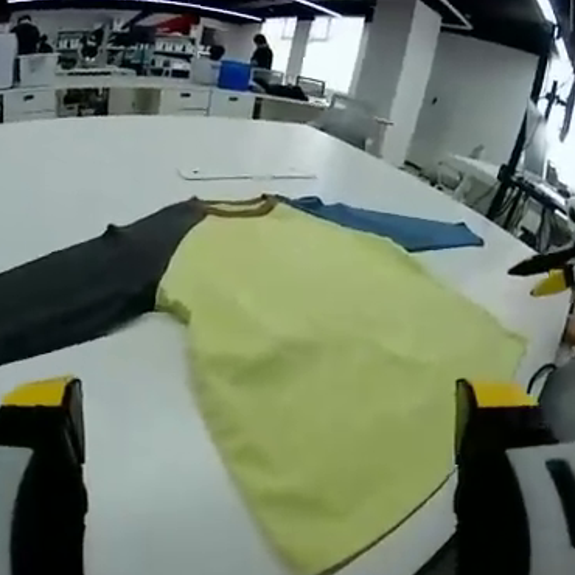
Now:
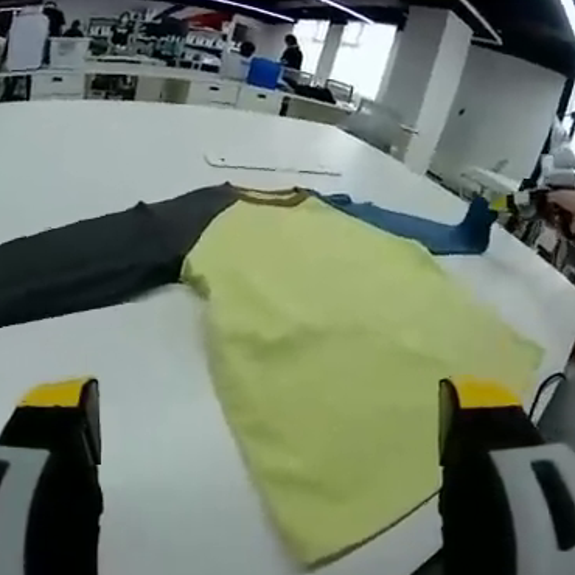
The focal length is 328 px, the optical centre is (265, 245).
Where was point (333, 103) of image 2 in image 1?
[305, 100]
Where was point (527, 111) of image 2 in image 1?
[501, 94]
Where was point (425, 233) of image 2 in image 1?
[399, 231]
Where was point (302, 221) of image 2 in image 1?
[272, 230]
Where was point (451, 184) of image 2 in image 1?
[429, 173]
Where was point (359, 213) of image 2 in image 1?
[331, 216]
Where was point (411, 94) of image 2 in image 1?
[382, 85]
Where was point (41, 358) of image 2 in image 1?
hidden
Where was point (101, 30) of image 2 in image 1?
[70, 43]
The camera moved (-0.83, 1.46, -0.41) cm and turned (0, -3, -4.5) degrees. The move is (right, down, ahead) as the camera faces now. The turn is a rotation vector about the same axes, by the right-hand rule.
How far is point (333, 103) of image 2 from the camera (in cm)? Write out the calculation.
Match in image 1: (305, 100)
Lens distortion: too large to triangulate
Estimated depth ≈ 281.4 cm
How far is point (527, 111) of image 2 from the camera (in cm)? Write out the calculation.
Match in image 1: (501, 94)
Lens distortion: too large to triangulate
Estimated depth ≈ 318.5 cm
